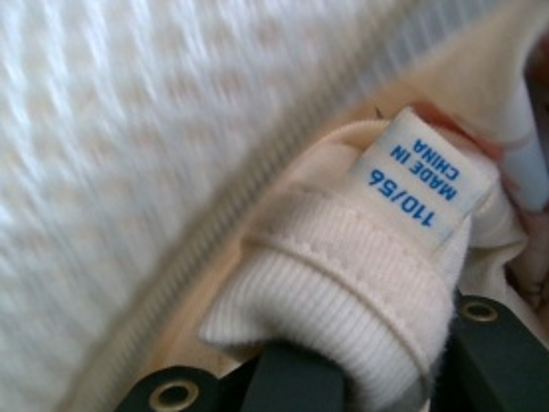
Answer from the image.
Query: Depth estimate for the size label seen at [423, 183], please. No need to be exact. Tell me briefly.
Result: About 7 cm.
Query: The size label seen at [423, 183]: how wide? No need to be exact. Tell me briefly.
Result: Best guess: 2 cm.
